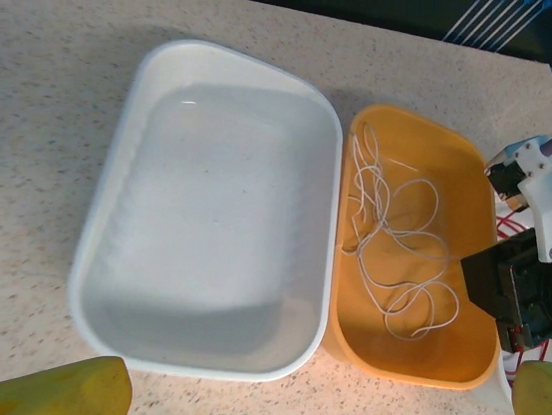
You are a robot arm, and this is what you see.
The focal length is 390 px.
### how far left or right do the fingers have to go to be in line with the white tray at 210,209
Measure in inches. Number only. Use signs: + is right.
-3.7

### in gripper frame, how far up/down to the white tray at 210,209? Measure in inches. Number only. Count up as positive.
-2.2

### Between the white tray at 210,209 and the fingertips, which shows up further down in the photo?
the fingertips

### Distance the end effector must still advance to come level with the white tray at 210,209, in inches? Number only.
9.3

